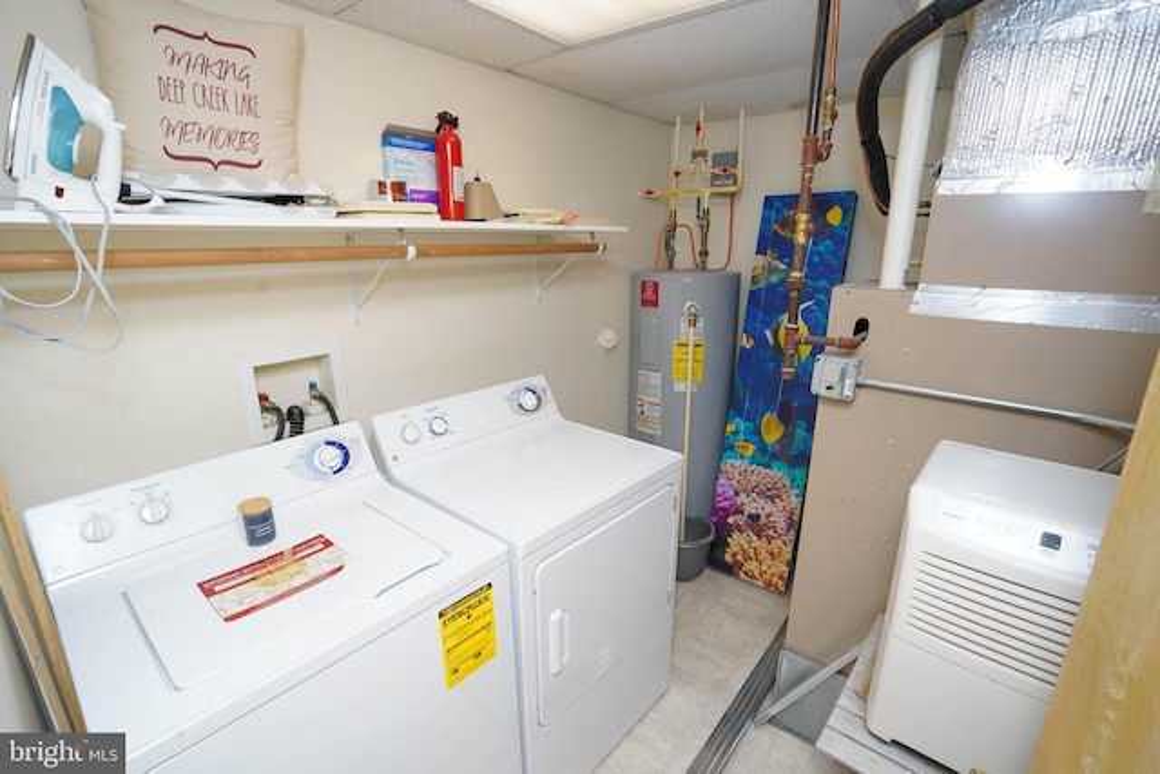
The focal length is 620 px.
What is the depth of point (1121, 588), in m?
0.868
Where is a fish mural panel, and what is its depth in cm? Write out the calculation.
Position in the image: (771, 397)
Edge pixels: (745, 579), (814, 194)
Size in pixels = √((814 − 745)² + (579 − 194)²) = 391 px
Actual size ≈ 151.5 cm
Depth = focal length × actual size / size in pixels = 620 × 151.5 / 391 = 240.2 cm
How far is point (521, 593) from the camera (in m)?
1.339
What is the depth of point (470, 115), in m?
1.850
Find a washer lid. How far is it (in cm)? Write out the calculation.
Position in the image: (272, 591)
Edge pixels: (142, 635), (428, 541)
Size in pixels = √((428 − 142)² + (635 − 541)²) = 301 px
Actual size ≈ 57.6 cm
Depth = focal length × actual size / size in pixels = 620 × 57.6 / 301 = 118.6 cm
